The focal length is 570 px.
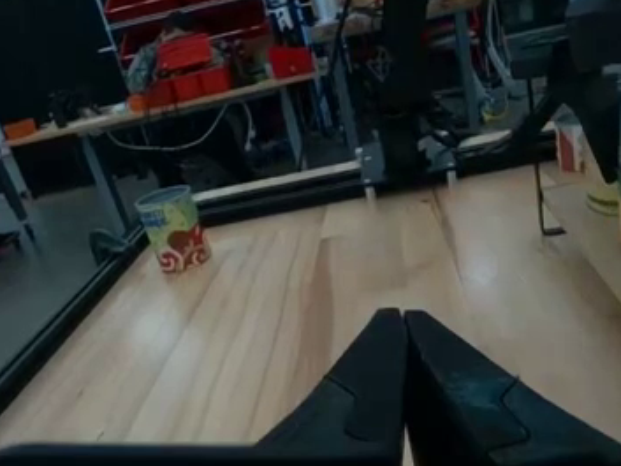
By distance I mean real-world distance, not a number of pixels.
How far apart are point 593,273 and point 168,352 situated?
0.363 meters

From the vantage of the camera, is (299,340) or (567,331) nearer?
(567,331)

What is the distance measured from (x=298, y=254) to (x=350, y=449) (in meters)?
0.575

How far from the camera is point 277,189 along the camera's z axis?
81.1 cm

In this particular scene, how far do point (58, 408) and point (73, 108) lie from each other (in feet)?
9.886

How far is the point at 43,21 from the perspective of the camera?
159.50 inches

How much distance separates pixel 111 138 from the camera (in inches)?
126.00

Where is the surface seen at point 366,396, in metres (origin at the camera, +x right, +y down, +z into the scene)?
(0.007, 0.020, 0.068)

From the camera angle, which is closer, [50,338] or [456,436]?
[456,436]

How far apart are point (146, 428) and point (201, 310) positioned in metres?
0.169

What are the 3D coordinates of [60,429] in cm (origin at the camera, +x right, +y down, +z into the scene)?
(-18.4, 14.6, 43.5)

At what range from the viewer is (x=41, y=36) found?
13.378 ft

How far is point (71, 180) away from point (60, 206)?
0.751 feet

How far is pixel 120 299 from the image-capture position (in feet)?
2.098

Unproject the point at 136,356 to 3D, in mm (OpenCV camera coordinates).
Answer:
(-151, 108, 509)

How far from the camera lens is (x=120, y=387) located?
1.538ft

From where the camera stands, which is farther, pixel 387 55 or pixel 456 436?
pixel 387 55

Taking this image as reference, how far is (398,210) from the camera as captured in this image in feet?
2.222

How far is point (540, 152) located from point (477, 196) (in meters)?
0.131

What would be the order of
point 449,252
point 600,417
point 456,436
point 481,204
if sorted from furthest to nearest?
point 481,204, point 449,252, point 600,417, point 456,436

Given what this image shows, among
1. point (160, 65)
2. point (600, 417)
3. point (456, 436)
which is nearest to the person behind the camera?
point (456, 436)

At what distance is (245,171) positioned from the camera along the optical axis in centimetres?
318.1

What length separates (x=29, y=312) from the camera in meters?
2.792
